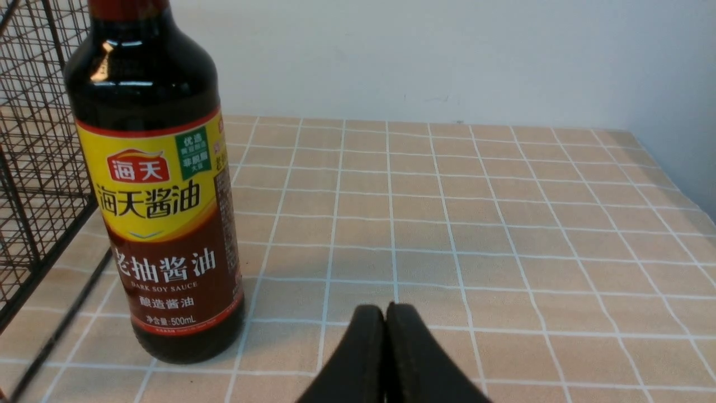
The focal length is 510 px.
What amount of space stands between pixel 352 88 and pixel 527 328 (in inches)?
13.52

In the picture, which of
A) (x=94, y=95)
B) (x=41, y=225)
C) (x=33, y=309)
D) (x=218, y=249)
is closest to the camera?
(x=94, y=95)

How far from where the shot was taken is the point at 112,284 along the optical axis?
1.194ft

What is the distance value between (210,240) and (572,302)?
257mm

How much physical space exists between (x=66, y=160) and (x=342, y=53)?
0.29m

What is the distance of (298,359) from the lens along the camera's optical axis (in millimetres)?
318

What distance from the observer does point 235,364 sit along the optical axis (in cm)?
31.3

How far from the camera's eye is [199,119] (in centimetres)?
24.0

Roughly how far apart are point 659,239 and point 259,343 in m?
0.34

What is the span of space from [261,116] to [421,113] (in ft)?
0.62

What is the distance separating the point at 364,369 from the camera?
8.5 centimetres

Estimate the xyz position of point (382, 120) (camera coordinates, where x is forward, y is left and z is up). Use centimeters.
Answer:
(60.3, -1.6, 10.7)

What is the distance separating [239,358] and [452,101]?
39.2cm

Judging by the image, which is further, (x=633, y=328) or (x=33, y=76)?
(x=33, y=76)

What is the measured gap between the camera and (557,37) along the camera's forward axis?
54.6cm

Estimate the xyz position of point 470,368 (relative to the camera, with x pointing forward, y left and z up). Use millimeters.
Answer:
(319, -64, -99)

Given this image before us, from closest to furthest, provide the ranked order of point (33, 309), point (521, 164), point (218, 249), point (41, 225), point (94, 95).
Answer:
point (94, 95) < point (218, 249) < point (33, 309) < point (41, 225) < point (521, 164)

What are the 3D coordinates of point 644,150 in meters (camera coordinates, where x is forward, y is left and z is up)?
(0.572, -0.309, 0.067)

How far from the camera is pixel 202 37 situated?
1.784 ft

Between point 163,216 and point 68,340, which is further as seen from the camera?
point 68,340

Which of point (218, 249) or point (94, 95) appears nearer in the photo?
point (94, 95)

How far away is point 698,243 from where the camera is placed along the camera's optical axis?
17.14 inches

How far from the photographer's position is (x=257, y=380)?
0.30 m
